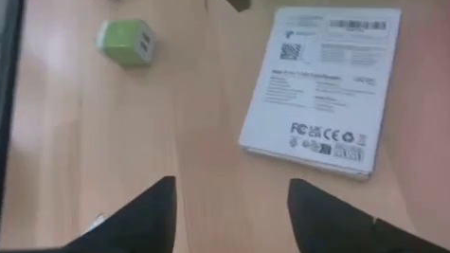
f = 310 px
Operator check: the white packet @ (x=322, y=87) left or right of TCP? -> Right.
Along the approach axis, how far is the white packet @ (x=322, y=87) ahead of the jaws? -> 0.10 metres.
